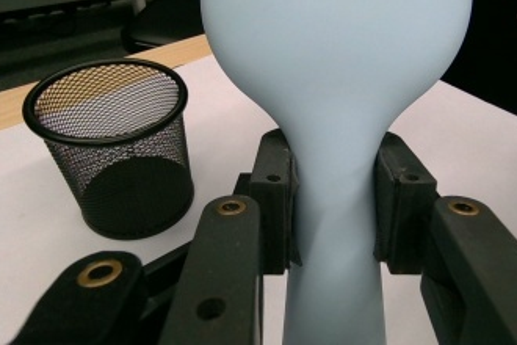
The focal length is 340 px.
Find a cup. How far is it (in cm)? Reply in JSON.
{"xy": [107, 149], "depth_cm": 18.5}
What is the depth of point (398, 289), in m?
0.25
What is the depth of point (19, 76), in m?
1.39
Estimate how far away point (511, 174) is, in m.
0.35
